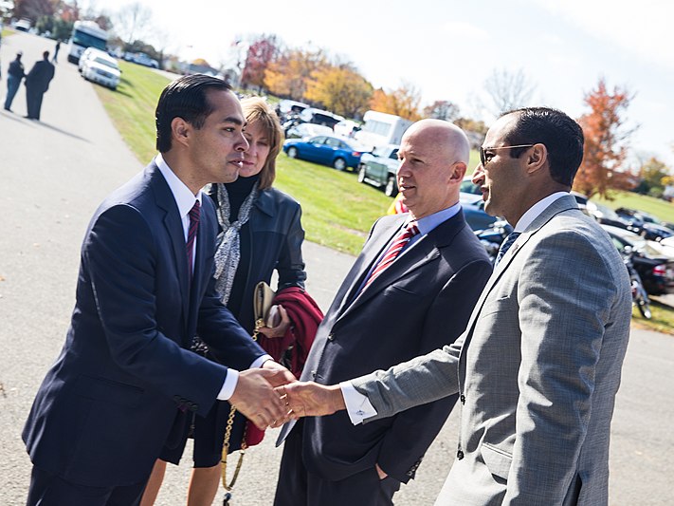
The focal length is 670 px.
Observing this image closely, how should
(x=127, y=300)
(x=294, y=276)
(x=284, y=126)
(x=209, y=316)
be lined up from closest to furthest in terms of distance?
(x=127, y=300), (x=209, y=316), (x=294, y=276), (x=284, y=126)

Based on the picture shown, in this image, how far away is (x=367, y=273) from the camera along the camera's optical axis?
11.4ft

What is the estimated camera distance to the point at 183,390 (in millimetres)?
2610

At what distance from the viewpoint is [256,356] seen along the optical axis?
3337mm

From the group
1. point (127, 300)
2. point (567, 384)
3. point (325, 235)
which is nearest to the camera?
point (567, 384)

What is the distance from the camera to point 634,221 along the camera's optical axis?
4359cm

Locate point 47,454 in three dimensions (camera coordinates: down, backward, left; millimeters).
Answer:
(779, -2592, 1121)

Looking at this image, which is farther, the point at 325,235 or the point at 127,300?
the point at 325,235

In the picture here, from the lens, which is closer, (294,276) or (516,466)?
(516,466)

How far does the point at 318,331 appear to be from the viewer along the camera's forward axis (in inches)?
139

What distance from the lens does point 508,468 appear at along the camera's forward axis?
2131mm

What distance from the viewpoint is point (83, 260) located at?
2.54 meters

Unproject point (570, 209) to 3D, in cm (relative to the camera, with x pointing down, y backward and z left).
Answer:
(-15, -227, -79)

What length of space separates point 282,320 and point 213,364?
3.82ft

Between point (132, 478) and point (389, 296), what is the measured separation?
1.37 m

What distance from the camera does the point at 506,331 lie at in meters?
2.20

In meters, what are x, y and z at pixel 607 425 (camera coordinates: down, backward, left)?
(0.55, -2.16, -0.87)

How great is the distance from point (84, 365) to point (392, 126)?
131ft

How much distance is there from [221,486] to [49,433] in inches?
92.1

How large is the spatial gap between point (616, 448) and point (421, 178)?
5004mm

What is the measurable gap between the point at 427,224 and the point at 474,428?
1322 millimetres

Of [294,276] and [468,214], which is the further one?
[468,214]

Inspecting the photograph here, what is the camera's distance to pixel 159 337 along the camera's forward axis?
2554 millimetres
